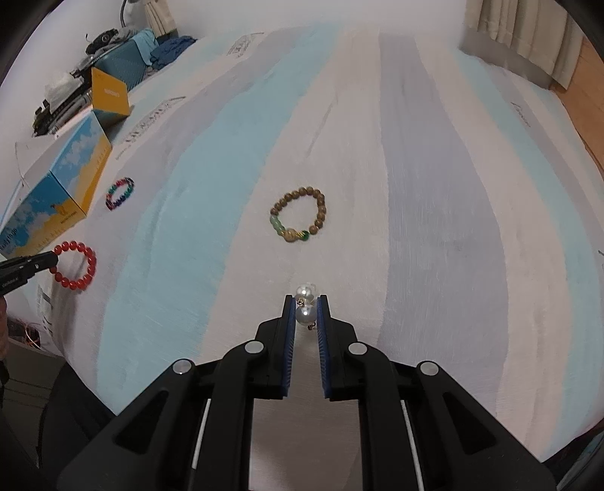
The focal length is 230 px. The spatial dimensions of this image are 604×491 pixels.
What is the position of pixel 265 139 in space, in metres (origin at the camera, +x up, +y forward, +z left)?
(0.153, 0.308, 0.061)

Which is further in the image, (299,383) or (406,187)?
(406,187)

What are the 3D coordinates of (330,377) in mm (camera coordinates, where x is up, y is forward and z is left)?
(-42, 65, -7)

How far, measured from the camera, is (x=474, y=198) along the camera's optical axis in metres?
0.241

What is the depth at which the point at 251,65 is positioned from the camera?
526 mm

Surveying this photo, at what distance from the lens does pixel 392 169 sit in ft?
0.868

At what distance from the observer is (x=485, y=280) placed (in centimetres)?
19.1

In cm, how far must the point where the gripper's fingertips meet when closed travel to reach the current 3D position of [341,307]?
7.0

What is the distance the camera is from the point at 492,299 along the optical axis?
0.181m

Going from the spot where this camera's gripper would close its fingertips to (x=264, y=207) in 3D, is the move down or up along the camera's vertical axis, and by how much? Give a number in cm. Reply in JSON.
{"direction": "up", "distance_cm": 7.7}

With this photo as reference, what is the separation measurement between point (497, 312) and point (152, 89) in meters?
1.069

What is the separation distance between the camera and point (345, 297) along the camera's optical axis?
19.6 cm

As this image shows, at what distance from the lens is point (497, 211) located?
0.754ft

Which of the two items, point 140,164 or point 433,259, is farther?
point 140,164

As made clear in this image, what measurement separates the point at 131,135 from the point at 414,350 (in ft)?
2.134

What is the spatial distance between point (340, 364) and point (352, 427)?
133 mm

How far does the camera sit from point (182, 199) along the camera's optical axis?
0.259 metres

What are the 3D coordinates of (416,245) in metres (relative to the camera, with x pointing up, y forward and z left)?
(0.001, 0.213, -0.107)

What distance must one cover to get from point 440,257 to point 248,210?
0.675ft

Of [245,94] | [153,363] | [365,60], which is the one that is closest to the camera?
[153,363]

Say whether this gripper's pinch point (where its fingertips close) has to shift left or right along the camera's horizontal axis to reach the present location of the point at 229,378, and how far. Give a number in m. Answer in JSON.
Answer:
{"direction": "left", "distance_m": 0.024}

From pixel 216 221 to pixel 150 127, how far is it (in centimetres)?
38.0

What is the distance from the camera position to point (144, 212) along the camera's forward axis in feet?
0.834

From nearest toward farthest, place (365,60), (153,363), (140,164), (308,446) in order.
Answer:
(308,446), (153,363), (140,164), (365,60)

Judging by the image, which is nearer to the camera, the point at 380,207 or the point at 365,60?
the point at 380,207

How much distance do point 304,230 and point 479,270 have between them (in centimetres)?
19.1

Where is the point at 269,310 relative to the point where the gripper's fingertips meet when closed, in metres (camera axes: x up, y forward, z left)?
(-0.019, 0.065, 0.034)
